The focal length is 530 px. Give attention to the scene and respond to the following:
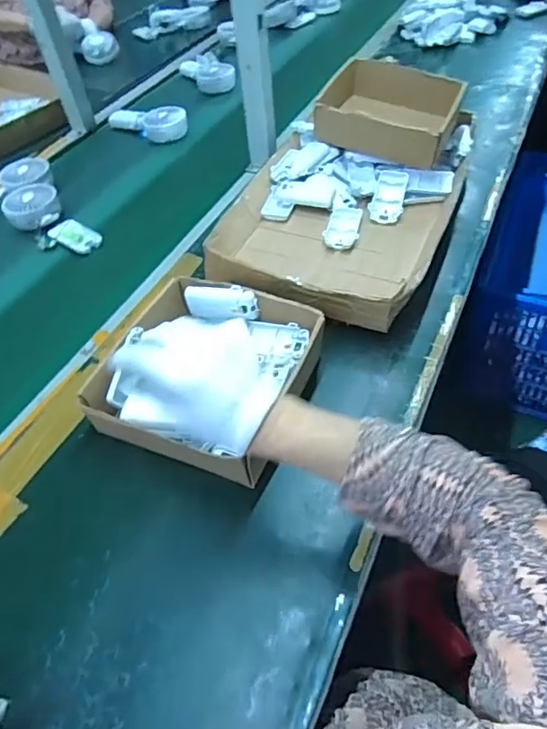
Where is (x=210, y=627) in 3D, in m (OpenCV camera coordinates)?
(-0.055, 0.232, 0.491)

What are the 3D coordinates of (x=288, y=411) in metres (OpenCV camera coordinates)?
(0.012, 0.036, 0.414)

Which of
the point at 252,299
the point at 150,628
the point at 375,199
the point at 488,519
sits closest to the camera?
the point at 488,519

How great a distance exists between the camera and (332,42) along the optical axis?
1.311 metres

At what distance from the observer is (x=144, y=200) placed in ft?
3.035

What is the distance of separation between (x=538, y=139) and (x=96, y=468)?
1.825 meters

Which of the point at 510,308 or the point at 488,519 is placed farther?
the point at 510,308

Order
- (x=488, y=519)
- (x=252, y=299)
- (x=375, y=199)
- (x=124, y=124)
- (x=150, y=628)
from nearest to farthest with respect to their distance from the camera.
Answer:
(x=488, y=519) → (x=150, y=628) → (x=252, y=299) → (x=375, y=199) → (x=124, y=124)

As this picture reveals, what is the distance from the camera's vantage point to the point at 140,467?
0.583 m

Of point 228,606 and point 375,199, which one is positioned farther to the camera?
point 375,199

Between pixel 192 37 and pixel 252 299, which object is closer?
pixel 252 299

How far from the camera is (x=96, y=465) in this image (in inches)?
23.34

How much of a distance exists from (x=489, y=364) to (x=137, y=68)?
48.39 inches

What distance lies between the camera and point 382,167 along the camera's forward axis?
33.36 inches

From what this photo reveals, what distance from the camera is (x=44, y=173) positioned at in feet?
3.136

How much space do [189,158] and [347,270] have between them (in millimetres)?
463

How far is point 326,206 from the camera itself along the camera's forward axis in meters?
0.826

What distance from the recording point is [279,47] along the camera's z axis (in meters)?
1.342

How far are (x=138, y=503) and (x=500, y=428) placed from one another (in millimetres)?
1083

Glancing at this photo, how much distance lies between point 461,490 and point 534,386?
3.449 feet

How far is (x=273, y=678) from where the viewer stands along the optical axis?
0.463m

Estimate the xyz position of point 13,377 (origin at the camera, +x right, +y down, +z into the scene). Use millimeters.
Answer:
(-343, 16, 718)

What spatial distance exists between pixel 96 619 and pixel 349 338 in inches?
15.94
